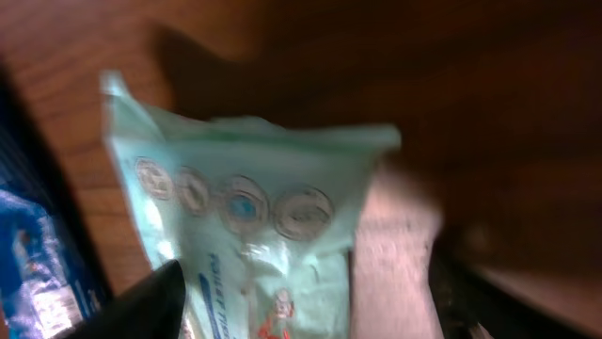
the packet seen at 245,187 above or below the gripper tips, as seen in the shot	Above.
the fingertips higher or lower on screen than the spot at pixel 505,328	Higher.
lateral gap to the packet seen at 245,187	1.2 centimetres left.
